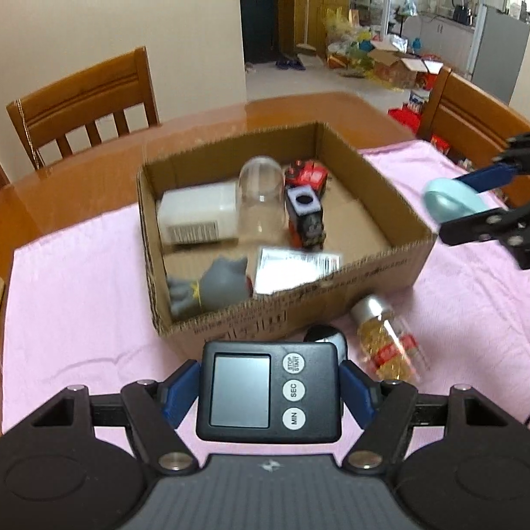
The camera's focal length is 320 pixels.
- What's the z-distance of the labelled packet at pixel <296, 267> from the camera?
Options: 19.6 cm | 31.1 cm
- 31.1 cm
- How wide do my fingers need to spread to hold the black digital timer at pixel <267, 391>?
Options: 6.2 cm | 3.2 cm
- 6.2 cm
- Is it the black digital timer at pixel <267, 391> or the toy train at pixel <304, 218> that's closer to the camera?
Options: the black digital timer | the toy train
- the black digital timer
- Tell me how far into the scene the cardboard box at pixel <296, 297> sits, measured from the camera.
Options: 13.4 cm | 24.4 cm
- 24.4 cm
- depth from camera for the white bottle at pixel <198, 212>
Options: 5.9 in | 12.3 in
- 12.3 in
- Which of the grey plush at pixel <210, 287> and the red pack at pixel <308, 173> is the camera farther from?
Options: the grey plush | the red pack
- the red pack
